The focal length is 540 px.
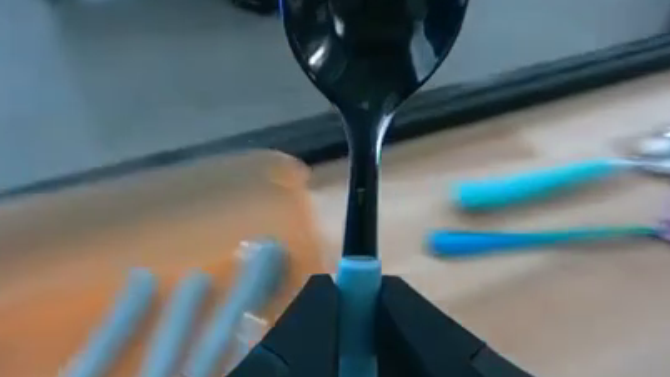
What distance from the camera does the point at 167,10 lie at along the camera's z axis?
2.388 metres

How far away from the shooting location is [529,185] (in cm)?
34.9

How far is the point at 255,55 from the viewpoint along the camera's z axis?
2.097 metres

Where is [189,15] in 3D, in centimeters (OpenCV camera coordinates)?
(-63.9, -75.2, 234.4)

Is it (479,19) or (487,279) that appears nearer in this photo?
(487,279)

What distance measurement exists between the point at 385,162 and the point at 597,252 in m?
0.143

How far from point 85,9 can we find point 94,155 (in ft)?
3.602

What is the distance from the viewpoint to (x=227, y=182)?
0.948ft

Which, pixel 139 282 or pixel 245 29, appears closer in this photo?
pixel 139 282

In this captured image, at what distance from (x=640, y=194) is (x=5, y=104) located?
210.6cm

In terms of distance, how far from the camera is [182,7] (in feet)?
7.913

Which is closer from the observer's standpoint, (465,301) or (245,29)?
(465,301)

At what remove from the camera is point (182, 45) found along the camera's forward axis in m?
2.166

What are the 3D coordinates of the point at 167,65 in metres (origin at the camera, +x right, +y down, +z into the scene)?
(-0.645, -0.469, 2.052)

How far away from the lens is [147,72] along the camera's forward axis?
2.026m

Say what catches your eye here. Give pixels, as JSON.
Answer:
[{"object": "silver spoon", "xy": [372, 0]}]

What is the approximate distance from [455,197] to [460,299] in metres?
0.068

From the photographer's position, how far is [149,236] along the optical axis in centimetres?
30.1
